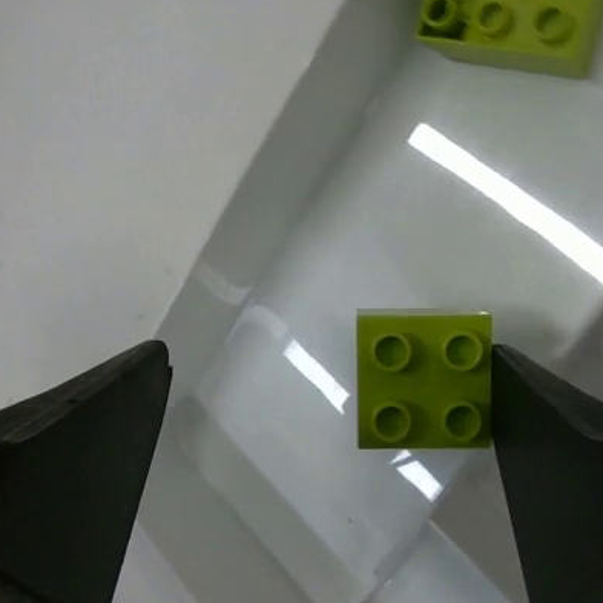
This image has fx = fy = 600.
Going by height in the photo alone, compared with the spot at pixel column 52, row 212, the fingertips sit lower.
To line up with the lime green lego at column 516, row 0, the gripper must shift right.
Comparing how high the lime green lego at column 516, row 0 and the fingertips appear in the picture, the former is higher.
